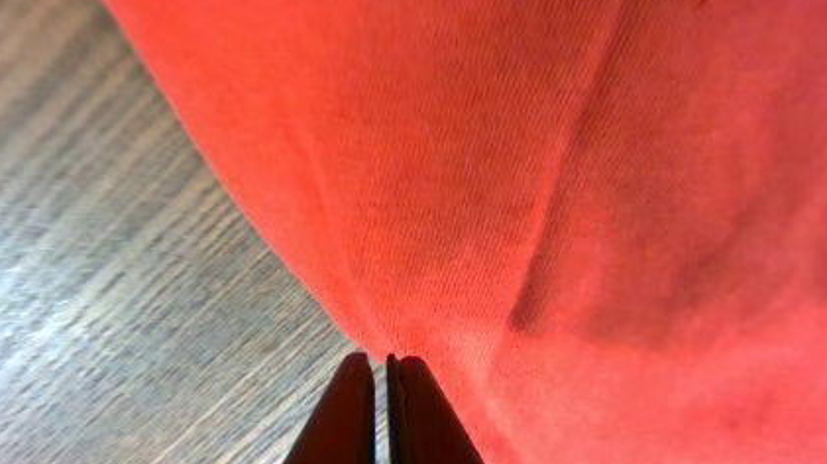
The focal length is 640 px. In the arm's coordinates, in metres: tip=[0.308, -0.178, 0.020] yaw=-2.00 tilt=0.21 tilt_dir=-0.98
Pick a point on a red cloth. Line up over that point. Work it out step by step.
Red cloth: pixel (582, 46)
Spot straight below the gripper: (378, 294)
Gap right in the image ~ 0.037 m
Gap up in the image ~ 0.048 m
Image right, in the arm's axes = (cos(yaw), sin(yaw)) = (cos(-2.00), sin(-2.00)) = (-0.416, -0.909)
Image up, in the arm's axes = (-sin(yaw), cos(yaw)) = (0.909, -0.416)
Move = gap right * image right + gap up * image up = 0.037 * (-0.416, -0.909) + 0.048 * (0.909, -0.416) = (0.028, -0.054) m
New position = tip + move = (0.308, -0.178) + (0.028, -0.054) = (0.336, -0.232) m
Length of the move = sqrt(0.028**2 + (-0.054)**2) = 0.061 m
Lined up to begin with (within 0.02 m)? 0.061 >= 0.02, so no
